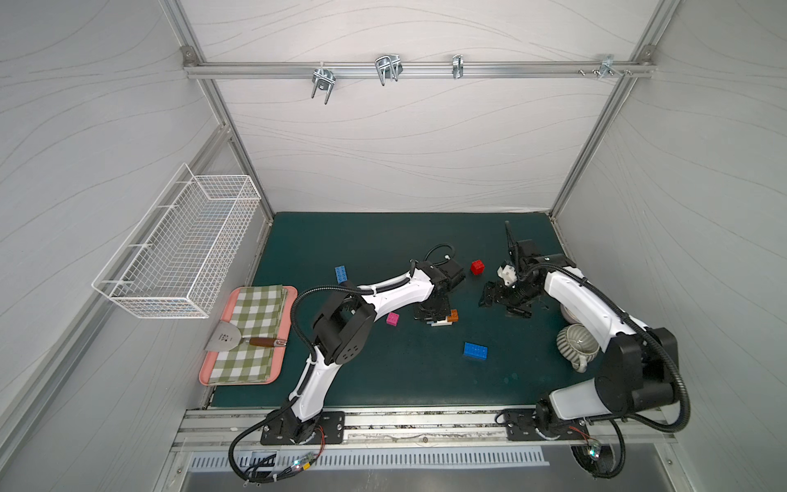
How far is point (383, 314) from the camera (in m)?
0.563
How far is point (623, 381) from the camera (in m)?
0.438
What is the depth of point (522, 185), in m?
1.175
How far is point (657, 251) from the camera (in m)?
0.786
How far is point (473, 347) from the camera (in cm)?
86.8
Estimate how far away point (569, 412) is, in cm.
60.9
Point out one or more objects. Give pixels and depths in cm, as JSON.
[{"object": "aluminium base rail", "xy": [427, 425], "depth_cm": 76.3}, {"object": "white slotted cable duct", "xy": [520, 455], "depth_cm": 71.8}]
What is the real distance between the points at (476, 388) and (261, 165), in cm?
101.9
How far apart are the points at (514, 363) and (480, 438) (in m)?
0.241
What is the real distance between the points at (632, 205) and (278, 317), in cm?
110.8
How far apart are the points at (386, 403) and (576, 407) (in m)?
0.445
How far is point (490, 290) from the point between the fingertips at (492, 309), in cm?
9.7
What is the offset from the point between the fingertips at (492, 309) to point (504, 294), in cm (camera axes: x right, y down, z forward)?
0.3, -5.8, -8.6
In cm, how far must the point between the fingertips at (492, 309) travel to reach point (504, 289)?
10.5
